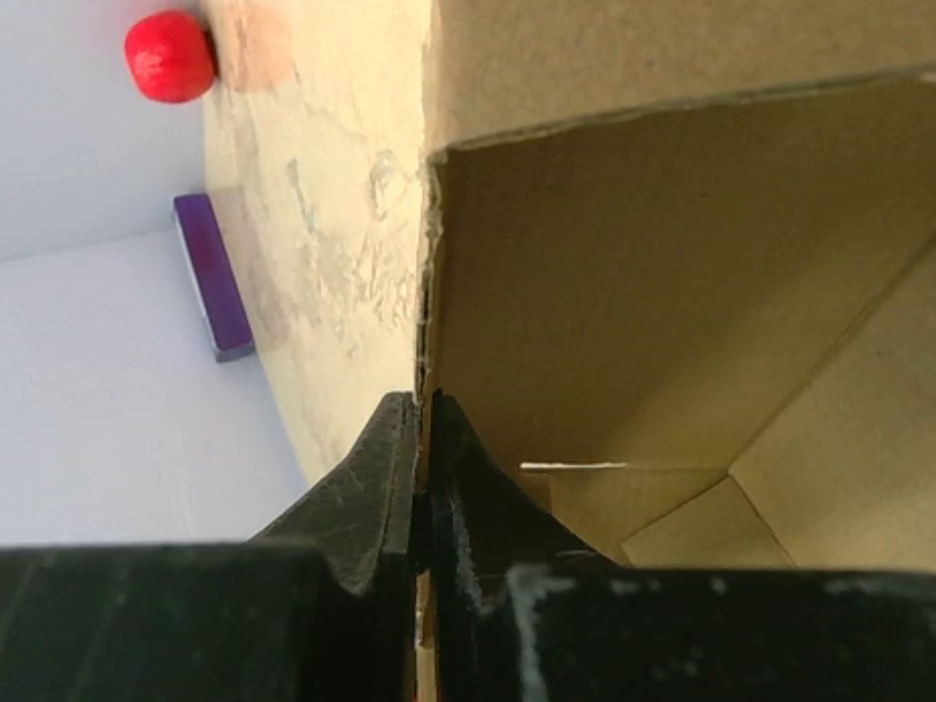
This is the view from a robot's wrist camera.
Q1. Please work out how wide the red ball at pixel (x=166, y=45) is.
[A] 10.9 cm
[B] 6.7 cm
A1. [B] 6.7 cm

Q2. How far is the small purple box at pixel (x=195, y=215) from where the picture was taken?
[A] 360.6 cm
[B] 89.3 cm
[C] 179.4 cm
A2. [B] 89.3 cm

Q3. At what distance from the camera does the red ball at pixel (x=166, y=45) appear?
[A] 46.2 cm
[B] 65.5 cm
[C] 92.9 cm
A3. [B] 65.5 cm

